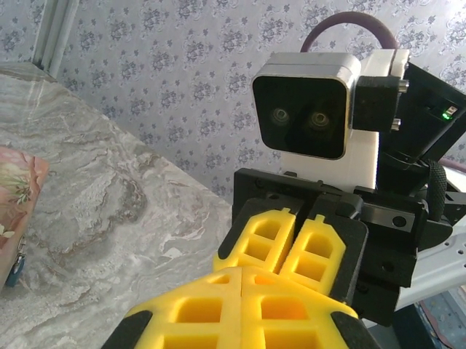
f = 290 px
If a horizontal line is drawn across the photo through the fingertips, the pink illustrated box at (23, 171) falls above it.
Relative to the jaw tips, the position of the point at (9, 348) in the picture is lower.
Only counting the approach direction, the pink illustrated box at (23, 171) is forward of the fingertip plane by 228 mm.
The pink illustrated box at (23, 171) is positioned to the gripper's left.
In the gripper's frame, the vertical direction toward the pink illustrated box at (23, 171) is down.
